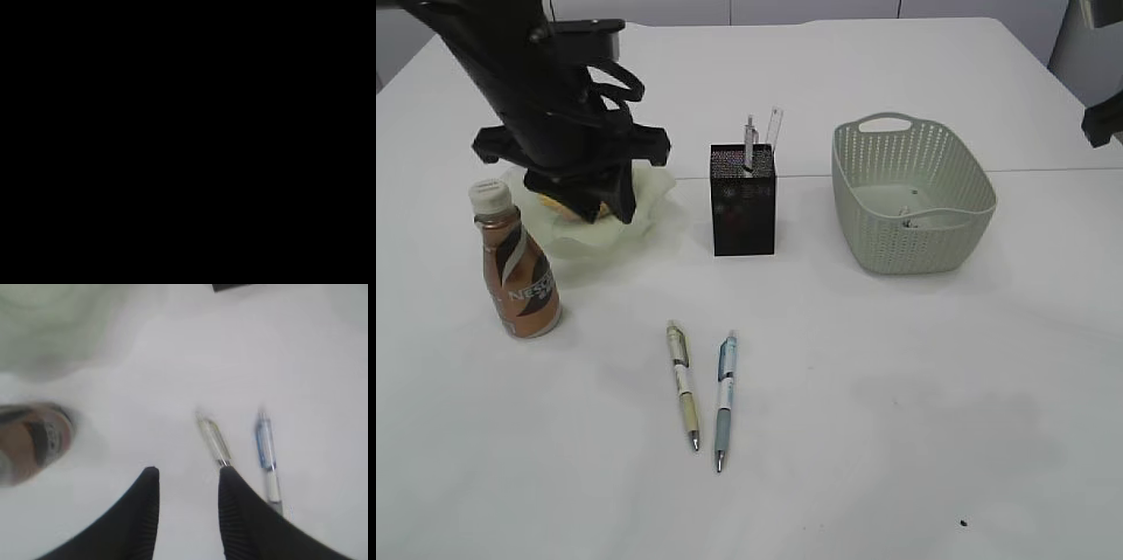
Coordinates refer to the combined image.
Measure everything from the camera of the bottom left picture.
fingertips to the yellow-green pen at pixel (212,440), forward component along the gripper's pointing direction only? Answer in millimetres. 145
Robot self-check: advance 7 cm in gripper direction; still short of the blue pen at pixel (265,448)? Yes.
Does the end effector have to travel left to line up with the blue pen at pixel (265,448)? No.
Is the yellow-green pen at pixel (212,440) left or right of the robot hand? right
